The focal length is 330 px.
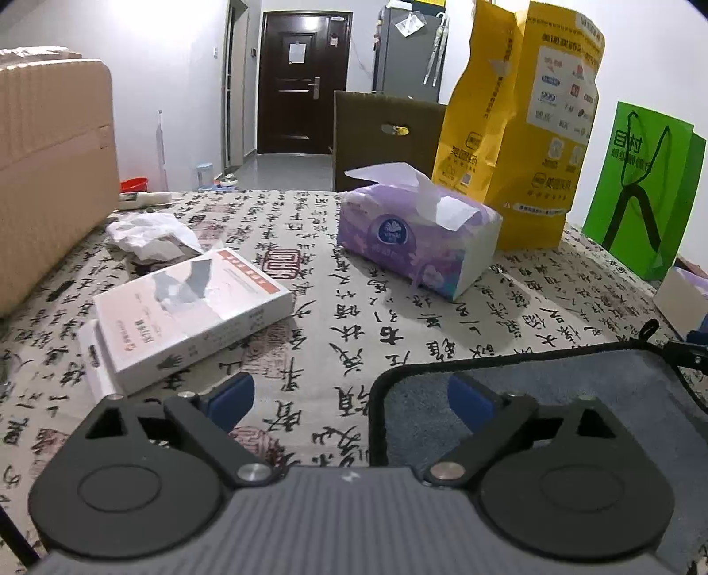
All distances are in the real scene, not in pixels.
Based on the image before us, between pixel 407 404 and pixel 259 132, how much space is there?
444.7 centimetres

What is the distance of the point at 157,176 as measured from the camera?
2148 mm

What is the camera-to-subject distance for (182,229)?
0.322 m

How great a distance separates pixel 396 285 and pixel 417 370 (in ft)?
0.351

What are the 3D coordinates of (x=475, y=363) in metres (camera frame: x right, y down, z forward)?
(0.078, 0.043, 0.198)

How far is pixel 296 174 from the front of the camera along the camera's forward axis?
3.244 m

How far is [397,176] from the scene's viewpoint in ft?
0.827

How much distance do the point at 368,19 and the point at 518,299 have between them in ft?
14.519

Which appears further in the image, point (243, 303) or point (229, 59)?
point (229, 59)

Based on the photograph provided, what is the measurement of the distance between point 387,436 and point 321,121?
4.343 meters

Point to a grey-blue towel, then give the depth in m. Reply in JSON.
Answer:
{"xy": [575, 385], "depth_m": 0.178}

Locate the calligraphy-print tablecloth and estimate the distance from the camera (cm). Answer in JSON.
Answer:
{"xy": [345, 309], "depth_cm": 24.8}

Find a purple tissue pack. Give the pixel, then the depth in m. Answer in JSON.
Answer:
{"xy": [416, 234], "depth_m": 0.256}

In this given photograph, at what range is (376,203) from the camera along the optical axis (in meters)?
0.273

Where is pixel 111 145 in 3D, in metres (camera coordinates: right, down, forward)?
(-0.323, -0.201, 0.321)

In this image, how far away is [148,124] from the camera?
190.1cm

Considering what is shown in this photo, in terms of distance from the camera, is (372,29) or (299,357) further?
(372,29)

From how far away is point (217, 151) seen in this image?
2.751 m

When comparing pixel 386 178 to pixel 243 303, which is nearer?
pixel 243 303

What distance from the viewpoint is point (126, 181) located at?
6.781 feet
